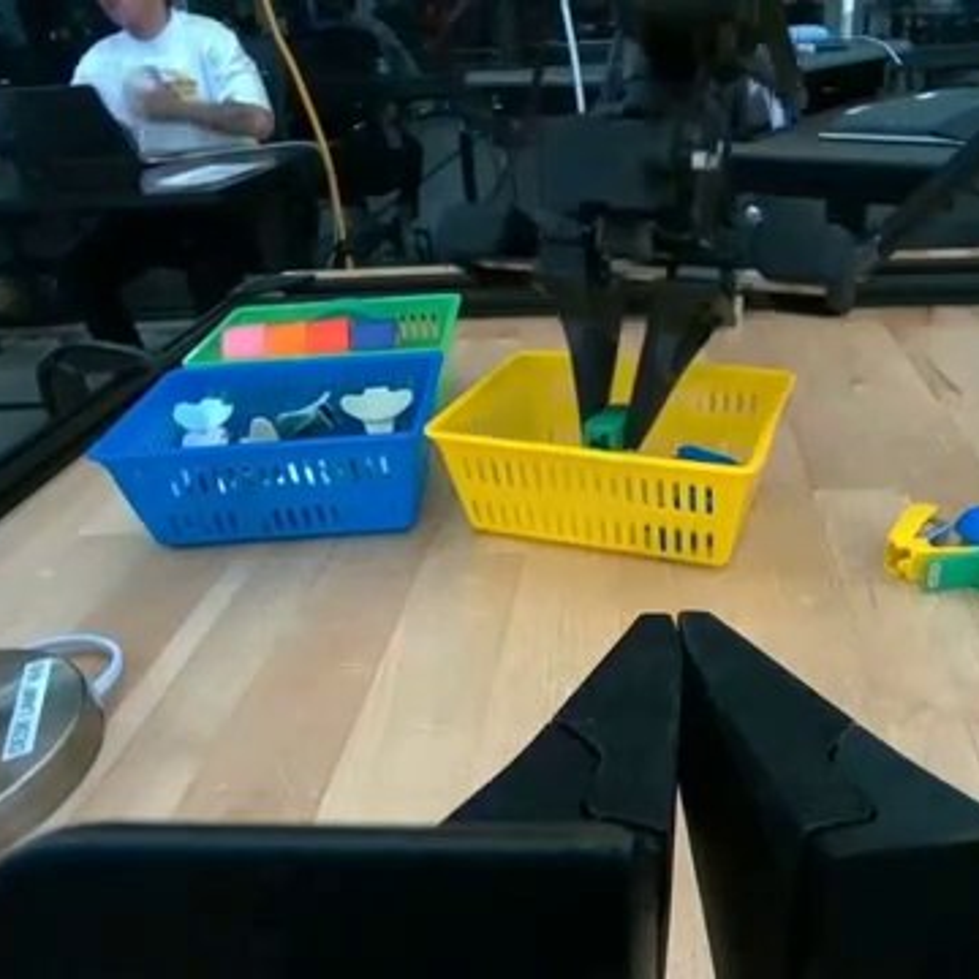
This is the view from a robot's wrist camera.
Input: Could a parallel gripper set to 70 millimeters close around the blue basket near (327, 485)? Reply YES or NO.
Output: NO
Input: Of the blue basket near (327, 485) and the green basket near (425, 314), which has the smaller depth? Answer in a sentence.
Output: Of the blue basket near (327, 485) and the green basket near (425, 314), nearest the camera position is the blue basket.
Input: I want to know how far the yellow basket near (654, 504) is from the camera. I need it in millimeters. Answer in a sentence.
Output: The distance between the lens and the yellow basket near (654, 504) is 371 millimeters.
